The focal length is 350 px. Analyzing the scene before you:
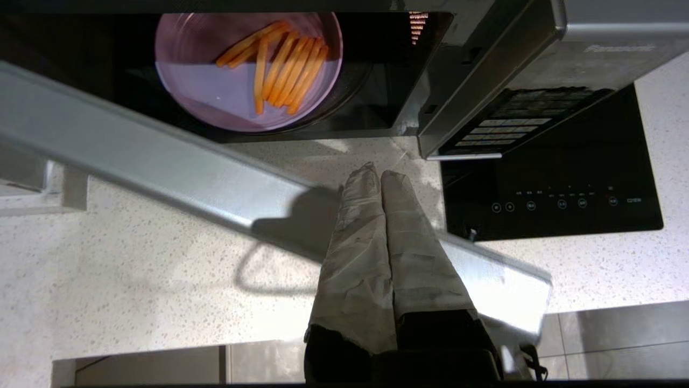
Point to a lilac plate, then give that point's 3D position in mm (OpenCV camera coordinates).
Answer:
[247,69], at (-115, -149, 404)

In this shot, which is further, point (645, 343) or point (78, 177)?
point (645, 343)

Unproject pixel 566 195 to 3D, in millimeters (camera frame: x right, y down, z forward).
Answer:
(300, -5, 480)

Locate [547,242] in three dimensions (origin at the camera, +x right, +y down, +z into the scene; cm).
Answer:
(26.8, 5.8, 46.9)

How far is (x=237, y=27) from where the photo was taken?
1.348 feet

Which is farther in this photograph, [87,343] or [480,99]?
[87,343]

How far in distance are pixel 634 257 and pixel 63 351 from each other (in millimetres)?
737

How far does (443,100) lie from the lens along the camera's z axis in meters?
0.339

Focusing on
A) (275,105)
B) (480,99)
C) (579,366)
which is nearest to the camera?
(480,99)

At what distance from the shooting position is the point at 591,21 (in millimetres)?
201

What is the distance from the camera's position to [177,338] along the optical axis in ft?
1.371

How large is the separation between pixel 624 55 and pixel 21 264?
62.6 cm

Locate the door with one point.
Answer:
(162, 167)

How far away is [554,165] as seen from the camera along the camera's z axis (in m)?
0.485

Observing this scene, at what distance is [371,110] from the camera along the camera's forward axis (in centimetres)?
42.1

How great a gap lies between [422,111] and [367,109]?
0.242ft

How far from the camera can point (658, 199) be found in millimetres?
496

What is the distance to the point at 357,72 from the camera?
0.414 meters

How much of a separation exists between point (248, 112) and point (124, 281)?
0.256 meters
